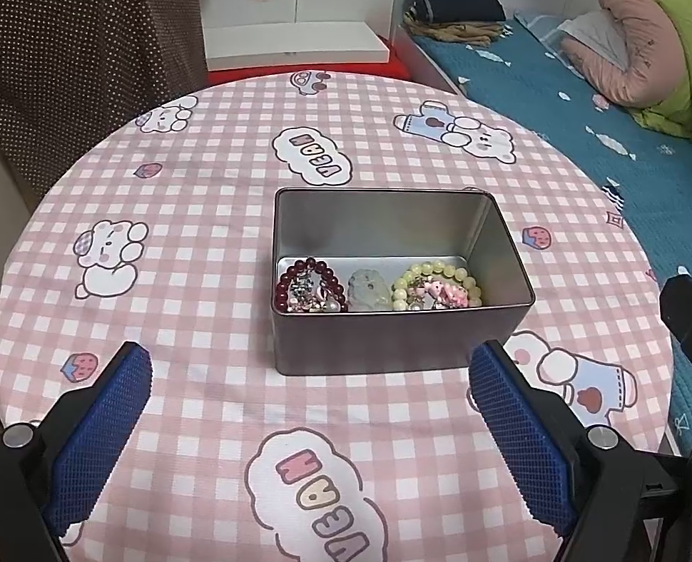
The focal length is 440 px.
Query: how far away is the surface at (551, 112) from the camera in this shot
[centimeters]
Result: 110.4 centimeters
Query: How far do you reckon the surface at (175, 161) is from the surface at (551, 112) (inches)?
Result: 43.5 inches
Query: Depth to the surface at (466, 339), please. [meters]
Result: 0.246 meters
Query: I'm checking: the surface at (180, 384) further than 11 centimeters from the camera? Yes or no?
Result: yes
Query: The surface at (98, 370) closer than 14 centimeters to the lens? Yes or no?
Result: no
